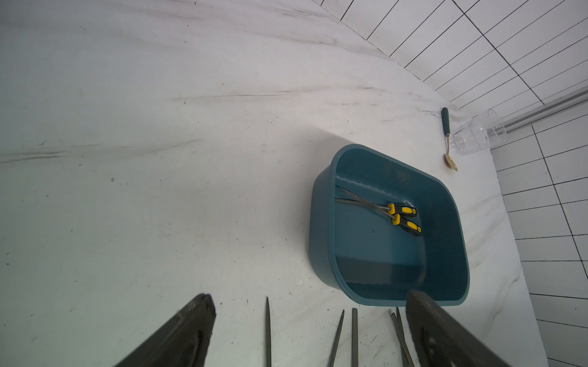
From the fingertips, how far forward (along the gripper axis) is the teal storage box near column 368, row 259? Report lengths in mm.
Around 152 millimeters to go.

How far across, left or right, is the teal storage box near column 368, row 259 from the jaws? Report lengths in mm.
Approximately 93 millimeters to the right.

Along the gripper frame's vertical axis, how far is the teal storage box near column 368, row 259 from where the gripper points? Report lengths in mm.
Move 132 millimeters down.

